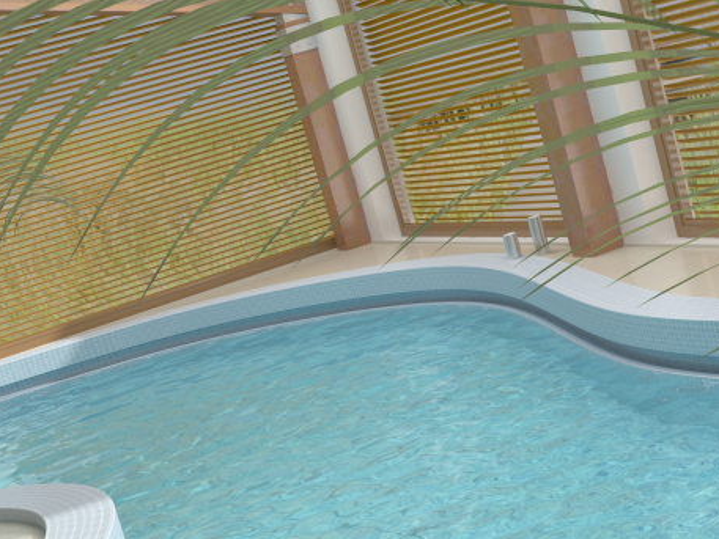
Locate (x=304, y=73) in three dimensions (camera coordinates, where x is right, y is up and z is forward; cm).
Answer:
(-59, 211, 1501)

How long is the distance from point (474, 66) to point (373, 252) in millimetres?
2431

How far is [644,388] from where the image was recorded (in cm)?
768

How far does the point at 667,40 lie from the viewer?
10.3m

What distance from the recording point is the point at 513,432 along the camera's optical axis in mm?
7539

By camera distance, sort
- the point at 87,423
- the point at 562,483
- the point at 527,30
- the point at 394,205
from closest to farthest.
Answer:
the point at 527,30
the point at 562,483
the point at 87,423
the point at 394,205

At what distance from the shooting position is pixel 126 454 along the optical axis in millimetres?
9602

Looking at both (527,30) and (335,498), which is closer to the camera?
(527,30)

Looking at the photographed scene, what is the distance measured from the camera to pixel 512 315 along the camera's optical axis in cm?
1066

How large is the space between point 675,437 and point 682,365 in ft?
4.10

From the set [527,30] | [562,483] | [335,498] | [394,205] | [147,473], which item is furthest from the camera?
[394,205]

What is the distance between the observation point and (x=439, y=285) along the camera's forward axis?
11.9m

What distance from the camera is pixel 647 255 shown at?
33.2 ft

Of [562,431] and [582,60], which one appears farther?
[562,431]

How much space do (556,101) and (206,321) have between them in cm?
455

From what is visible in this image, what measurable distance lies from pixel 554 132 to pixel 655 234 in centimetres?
108

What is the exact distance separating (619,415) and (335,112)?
27.4 ft

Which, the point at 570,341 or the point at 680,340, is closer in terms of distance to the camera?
the point at 680,340

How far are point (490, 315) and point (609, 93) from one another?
6.36 feet

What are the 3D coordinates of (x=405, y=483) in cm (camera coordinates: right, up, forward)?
(24, -111, 718)

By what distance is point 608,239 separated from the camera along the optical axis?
1069 centimetres

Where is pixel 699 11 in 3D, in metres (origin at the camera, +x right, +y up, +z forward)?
(2.39, 1.81, 9.86)

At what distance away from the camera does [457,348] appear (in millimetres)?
10053
